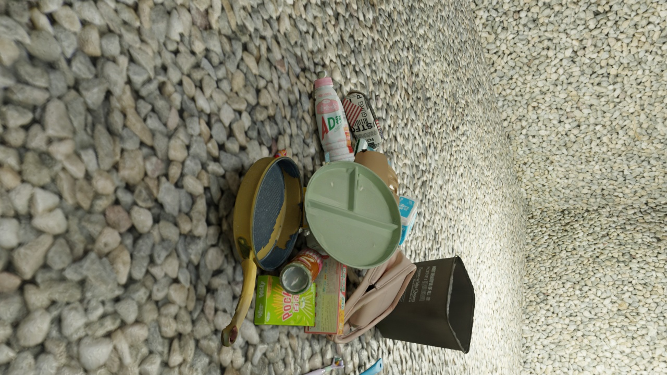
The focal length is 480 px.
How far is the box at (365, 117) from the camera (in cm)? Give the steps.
Edges: (352, 90), (375, 150)
Actual size ≈ 16.6 cm
Apparent size = √((375 − 352)² + (150 − 90)²) = 64 px
Distance from the camera = focal length × actual size / apparent size = 480 × 16.6 / 64 = 124.5 cm
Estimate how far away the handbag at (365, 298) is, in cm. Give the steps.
Edges: (402, 251), (338, 343)
Actual size ≈ 24.5 cm
Apparent size = √((402 − 338)² + (343 − 251)²) = 112 px
Distance from the camera = focal length × actual size / apparent size = 480 × 24.5 / 112 = 105.0 cm
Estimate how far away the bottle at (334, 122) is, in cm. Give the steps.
Edges: (320, 72), (340, 160)
Actual size ≈ 20.5 cm
Apparent size = √((340 − 320)² + (160 − 72)²) = 90 px
Distance from the camera = focal length × actual size / apparent size = 480 × 20.5 / 90 = 109.3 cm
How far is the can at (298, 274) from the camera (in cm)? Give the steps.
Edges: (315, 251), (285, 291)
Actual size ≈ 9.3 cm
Apparent size = √((315 − 285)² + (291 − 251)²) = 50 px
Distance from the camera = focal length × actual size / apparent size = 480 × 9.3 / 50 = 89.3 cm
